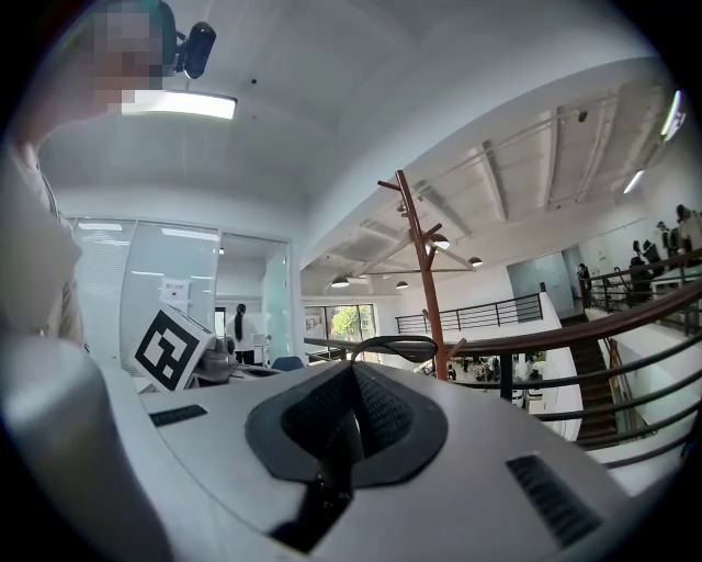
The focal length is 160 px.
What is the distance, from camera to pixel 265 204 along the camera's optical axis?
7.287ft

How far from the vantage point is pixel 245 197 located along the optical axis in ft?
6.716

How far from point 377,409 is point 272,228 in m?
2.572

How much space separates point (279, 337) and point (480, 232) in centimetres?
640.3

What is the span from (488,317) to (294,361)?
20.133 feet

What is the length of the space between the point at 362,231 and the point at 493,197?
11.906 ft

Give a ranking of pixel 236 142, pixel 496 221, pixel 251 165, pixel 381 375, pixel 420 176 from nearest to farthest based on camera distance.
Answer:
pixel 381 375
pixel 420 176
pixel 236 142
pixel 251 165
pixel 496 221

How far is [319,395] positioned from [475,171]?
14.057 feet

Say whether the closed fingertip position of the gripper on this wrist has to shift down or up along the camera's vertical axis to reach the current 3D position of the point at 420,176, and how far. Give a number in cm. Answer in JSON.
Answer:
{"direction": "up", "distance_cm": 85.3}

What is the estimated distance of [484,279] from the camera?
488.4 centimetres

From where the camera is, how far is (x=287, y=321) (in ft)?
7.047

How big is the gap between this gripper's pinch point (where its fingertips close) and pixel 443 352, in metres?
0.466

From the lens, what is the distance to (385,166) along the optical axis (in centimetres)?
121.5

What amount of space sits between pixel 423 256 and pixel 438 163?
98.4cm

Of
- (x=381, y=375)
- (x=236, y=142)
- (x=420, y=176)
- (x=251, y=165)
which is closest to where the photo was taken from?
(x=381, y=375)

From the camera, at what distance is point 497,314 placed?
4.419m

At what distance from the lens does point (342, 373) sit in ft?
0.302

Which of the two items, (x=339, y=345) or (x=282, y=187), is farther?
(x=282, y=187)

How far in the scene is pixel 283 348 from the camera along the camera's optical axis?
7.228 feet

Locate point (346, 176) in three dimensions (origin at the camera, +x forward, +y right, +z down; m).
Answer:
(1.706, -0.079, -1.170)

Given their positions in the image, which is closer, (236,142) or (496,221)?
(236,142)

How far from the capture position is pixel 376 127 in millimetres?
1378

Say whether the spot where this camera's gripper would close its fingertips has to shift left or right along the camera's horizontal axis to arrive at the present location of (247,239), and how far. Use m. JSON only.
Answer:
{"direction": "left", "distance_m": 1.455}

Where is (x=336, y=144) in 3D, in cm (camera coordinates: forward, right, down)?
(196.4, -23.9, -191.3)

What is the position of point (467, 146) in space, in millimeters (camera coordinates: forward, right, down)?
(810, 783, -904)

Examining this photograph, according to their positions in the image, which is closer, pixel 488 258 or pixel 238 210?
pixel 238 210

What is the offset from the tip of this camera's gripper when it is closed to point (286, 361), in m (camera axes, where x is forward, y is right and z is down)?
(1.659, -0.778, 0.929)
